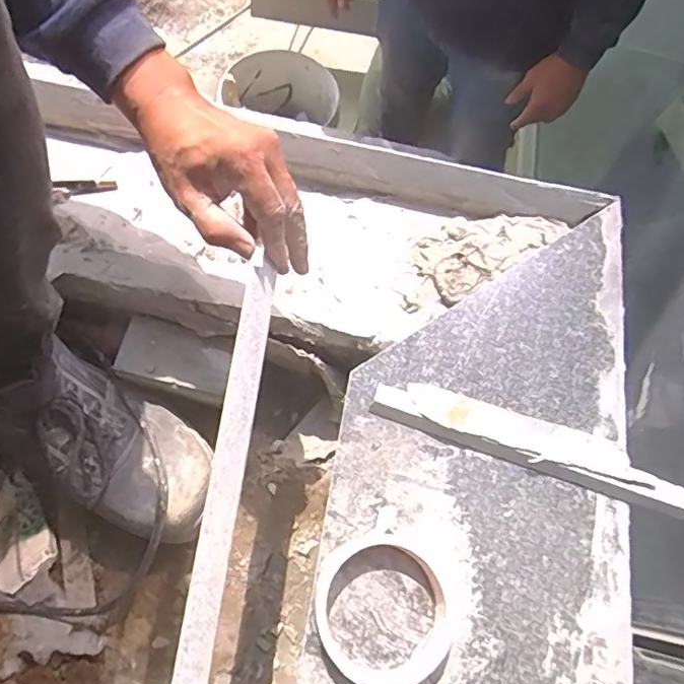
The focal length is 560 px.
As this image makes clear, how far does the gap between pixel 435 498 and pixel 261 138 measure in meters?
0.28

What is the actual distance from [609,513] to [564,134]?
1.19 m

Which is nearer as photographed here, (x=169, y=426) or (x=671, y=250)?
(x=169, y=426)

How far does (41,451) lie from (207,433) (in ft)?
0.48

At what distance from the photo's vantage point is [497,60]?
3.381ft

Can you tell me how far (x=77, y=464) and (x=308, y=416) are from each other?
209 mm

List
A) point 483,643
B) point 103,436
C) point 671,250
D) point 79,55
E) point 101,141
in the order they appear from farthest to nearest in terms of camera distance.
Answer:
point 671,250 > point 101,141 > point 103,436 > point 483,643 > point 79,55

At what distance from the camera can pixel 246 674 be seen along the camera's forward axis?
0.48m

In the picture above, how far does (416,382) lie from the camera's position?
1.450 feet

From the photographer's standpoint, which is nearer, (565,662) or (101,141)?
(565,662)

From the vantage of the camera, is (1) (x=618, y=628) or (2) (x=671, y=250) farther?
(2) (x=671, y=250)

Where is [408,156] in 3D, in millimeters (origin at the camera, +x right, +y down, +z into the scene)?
(60, -169, 513)

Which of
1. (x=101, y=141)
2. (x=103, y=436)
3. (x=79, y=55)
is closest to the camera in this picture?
(x=79, y=55)

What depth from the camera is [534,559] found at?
411 millimetres

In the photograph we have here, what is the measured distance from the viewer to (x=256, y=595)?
500mm

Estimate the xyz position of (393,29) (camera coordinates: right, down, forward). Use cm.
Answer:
(10.3, -63.4, 113.0)

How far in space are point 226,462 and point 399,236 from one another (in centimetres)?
28.8

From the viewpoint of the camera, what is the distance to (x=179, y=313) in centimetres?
48.9

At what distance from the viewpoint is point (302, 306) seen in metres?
0.49

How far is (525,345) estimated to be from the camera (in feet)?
1.53

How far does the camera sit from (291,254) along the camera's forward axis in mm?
393

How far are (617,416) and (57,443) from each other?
441 millimetres

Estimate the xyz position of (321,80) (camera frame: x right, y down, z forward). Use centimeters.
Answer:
(-5.7, -69.5, 147.0)
